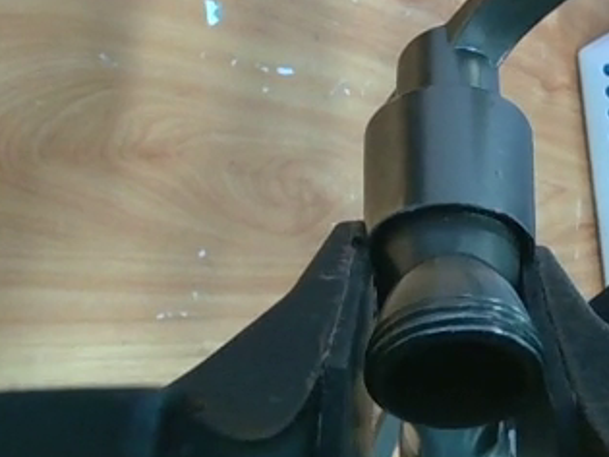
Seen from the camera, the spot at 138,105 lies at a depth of 28.2 centimetres.
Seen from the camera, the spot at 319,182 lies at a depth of 35.0 centimetres.
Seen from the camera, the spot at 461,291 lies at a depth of 11.0 centimetres.
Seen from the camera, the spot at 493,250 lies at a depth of 12.1 centimetres.
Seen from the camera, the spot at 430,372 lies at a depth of 11.2 centimetres.
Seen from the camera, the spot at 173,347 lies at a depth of 30.2 centimetres.
